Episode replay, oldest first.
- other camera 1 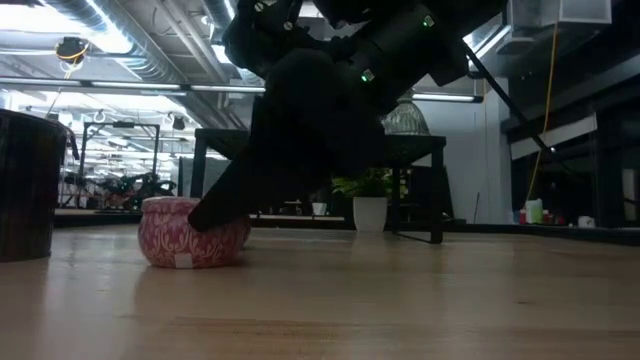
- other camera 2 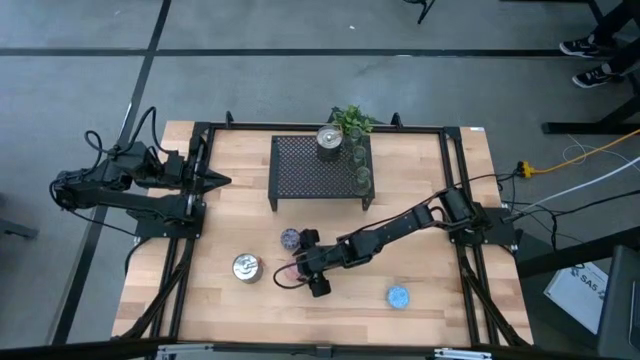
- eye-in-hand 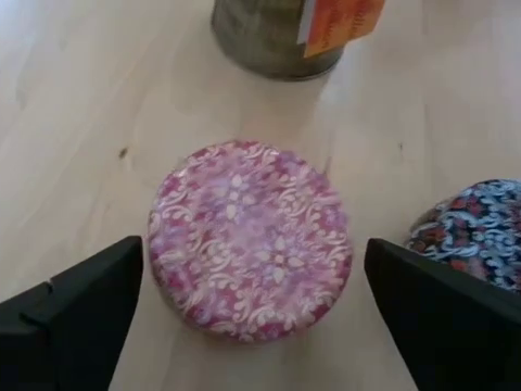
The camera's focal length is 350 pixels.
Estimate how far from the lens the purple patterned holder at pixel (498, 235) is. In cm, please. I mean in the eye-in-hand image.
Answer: ~11.1 cm.
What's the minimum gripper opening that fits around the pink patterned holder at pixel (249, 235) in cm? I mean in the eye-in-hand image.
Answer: ~6.0 cm.
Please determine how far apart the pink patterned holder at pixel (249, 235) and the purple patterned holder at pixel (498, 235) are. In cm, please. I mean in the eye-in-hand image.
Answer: ~8.0 cm.
